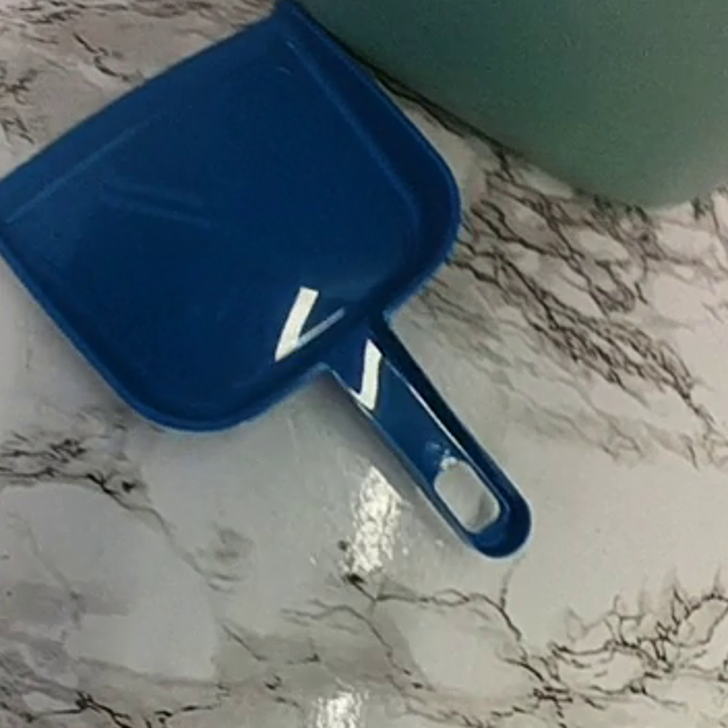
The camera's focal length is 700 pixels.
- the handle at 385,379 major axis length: 0.076 meters.
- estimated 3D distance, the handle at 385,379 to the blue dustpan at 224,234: 0.067 meters.
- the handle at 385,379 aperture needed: 0.019 meters.
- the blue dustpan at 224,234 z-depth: 0.199 meters.
